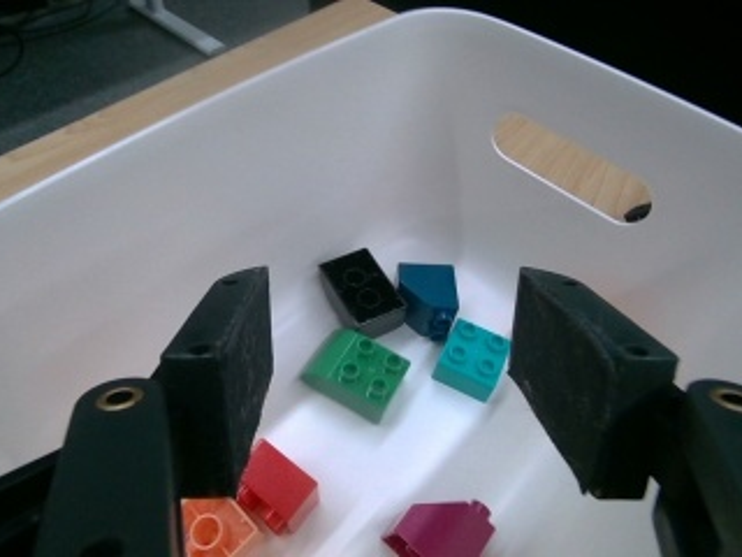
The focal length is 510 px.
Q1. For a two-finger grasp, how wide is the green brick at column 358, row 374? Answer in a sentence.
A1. Width-wise, the green brick at column 358, row 374 comes in at 4.3 centimetres.

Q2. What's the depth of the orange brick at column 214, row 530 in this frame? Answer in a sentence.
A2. Along the camera's viewing axis, the orange brick at column 214, row 530 is 20.3 centimetres out.

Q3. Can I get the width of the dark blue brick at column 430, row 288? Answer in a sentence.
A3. The dark blue brick at column 430, row 288 is roughly 2.9 centimetres across.

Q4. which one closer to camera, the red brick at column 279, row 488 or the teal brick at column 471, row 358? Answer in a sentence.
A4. In the depth comparison of the red brick at column 279, row 488 and the teal brick at column 471, row 358, the closer one is the red brick.

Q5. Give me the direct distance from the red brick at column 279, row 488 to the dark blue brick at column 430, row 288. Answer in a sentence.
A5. A string stretched from the red brick at column 279, row 488 to the dark blue brick at column 430, row 288 would measure 12.7 centimetres.

